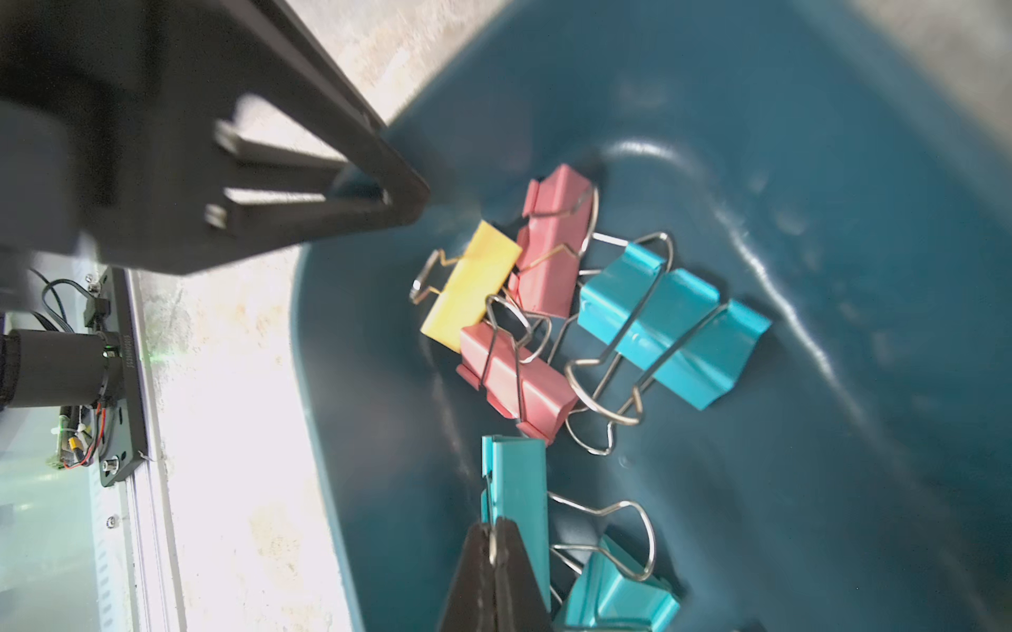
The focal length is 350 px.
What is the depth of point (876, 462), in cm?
10.1
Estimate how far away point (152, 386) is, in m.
0.331
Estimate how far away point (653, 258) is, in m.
0.123
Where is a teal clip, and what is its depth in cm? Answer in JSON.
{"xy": [609, 602], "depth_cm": 11.6}
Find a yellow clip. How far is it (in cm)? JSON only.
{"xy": [486, 262], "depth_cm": 14.7}
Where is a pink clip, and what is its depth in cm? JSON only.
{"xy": [560, 207], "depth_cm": 13.3}
